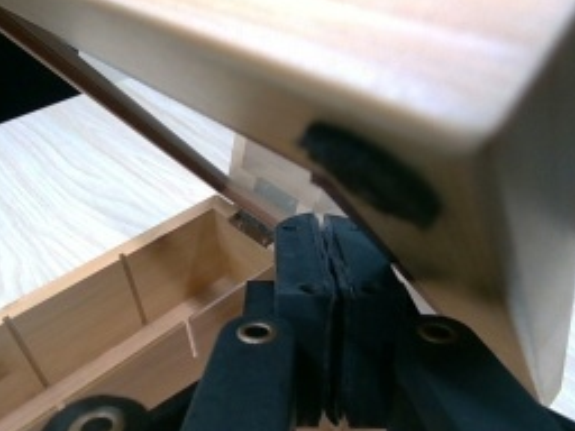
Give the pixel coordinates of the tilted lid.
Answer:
(306, 30)

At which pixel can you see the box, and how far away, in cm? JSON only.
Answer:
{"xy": [25, 346], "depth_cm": 27.0}

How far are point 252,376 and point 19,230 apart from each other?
0.44 meters

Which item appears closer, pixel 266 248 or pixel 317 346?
pixel 317 346

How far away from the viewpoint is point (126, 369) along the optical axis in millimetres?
234

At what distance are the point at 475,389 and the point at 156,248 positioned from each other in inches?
10.49

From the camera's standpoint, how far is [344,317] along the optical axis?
0.266ft

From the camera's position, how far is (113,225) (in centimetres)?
43.4

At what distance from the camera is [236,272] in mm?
349

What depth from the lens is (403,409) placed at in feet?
0.24

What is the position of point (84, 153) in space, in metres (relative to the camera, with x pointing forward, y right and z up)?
(0.534, -0.225, 0.068)

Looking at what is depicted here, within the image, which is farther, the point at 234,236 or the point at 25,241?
the point at 25,241

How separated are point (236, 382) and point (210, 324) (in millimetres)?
209

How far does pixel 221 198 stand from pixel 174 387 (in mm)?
125

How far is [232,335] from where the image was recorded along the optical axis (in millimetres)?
70

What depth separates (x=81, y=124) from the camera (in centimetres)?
59.3

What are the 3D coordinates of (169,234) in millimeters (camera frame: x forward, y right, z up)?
(307, -75, -12)

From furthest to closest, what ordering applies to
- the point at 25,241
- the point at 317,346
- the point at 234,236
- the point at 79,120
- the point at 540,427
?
the point at 79,120 > the point at 25,241 > the point at 234,236 > the point at 317,346 > the point at 540,427

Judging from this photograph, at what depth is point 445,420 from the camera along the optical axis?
0.06 m
